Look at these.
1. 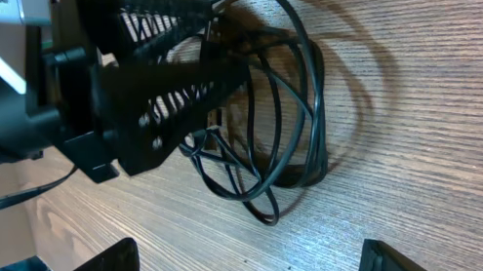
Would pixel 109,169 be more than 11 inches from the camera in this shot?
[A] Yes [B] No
B
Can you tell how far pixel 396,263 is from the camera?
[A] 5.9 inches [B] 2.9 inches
B
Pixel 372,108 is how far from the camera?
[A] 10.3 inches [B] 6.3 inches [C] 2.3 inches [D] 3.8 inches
B
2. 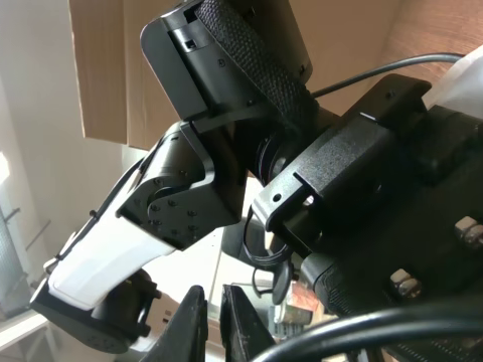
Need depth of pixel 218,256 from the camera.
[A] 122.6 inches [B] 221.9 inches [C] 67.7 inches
A
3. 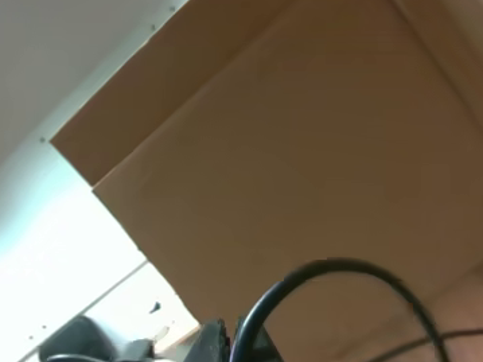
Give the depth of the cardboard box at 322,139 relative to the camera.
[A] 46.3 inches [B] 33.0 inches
B
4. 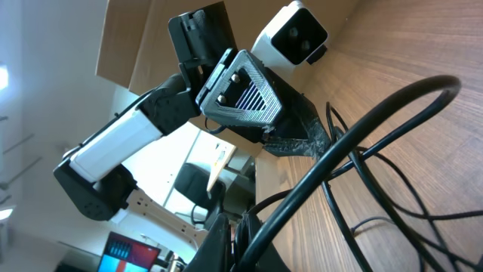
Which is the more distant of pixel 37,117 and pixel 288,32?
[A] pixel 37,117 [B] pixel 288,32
A
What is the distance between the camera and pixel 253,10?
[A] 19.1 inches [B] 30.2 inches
B
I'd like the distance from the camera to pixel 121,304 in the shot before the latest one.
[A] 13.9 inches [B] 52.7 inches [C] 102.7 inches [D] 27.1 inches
C
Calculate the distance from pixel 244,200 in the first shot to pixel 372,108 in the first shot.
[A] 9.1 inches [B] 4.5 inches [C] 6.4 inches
B
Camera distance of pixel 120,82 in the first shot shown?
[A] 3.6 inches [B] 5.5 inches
B
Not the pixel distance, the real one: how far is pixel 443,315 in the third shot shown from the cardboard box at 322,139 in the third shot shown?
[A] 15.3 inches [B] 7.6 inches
A
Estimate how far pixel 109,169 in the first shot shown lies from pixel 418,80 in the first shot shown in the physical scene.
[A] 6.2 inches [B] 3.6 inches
A
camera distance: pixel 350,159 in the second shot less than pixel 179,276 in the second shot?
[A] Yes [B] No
A
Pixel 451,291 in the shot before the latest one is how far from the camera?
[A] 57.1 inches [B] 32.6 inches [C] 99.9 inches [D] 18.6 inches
B
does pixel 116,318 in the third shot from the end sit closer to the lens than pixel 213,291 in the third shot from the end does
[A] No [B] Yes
B
